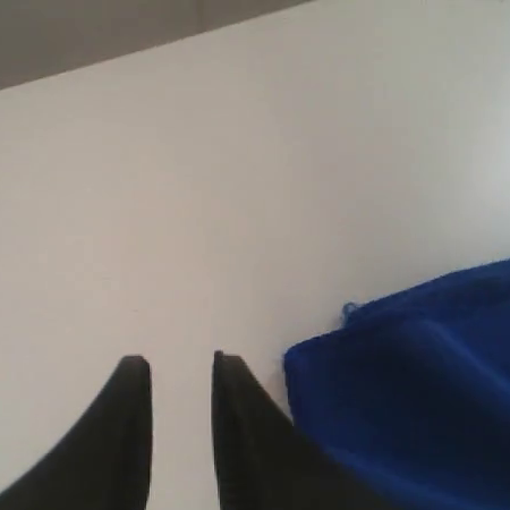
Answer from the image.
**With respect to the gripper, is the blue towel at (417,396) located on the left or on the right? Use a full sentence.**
Relative to the gripper, the blue towel at (417,396) is on the right.

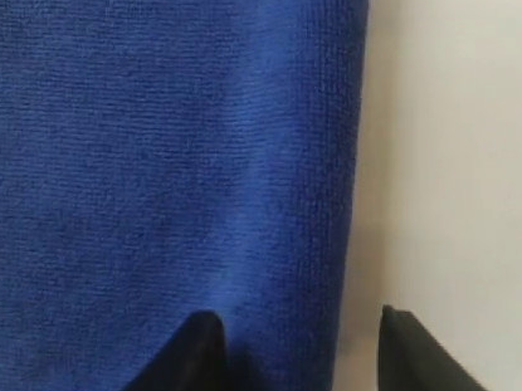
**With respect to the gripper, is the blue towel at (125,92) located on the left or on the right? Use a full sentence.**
Relative to the gripper, the blue towel at (125,92) is on the left.

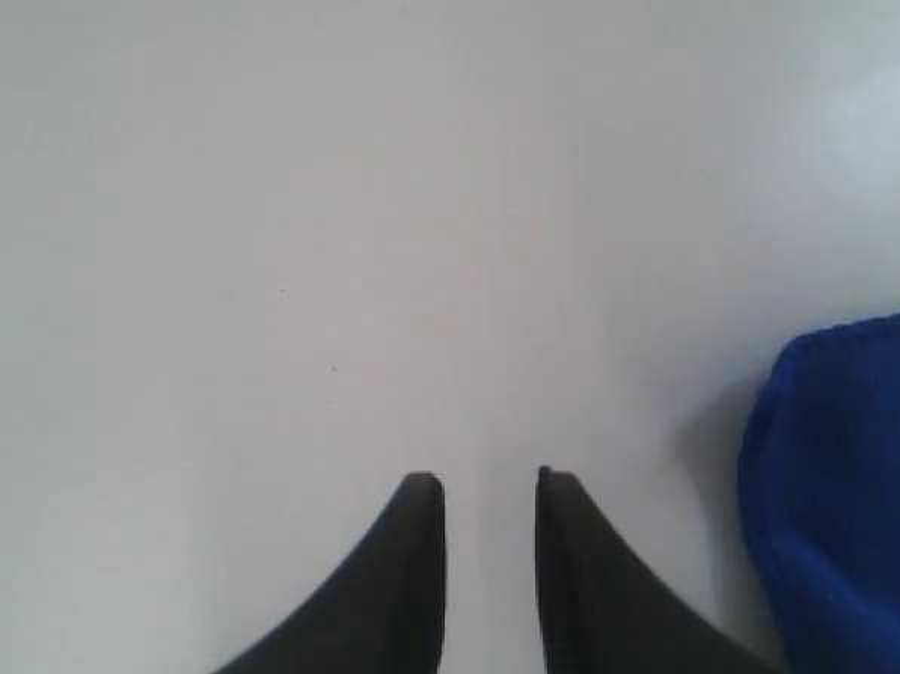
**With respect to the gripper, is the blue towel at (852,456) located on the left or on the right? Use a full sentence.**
Relative to the gripper, the blue towel at (852,456) is on the right.

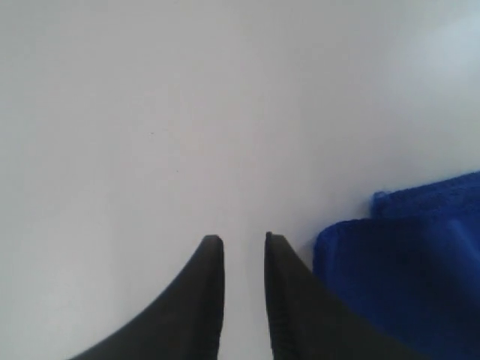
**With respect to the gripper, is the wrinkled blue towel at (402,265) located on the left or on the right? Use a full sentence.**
Relative to the gripper, the wrinkled blue towel at (402,265) is on the right.

